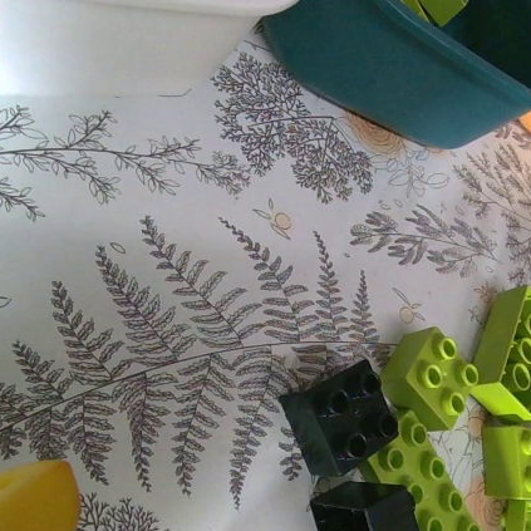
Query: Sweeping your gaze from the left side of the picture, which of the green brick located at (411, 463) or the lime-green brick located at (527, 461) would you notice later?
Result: The lime-green brick.
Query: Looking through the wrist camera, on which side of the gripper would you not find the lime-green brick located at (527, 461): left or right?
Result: Left.
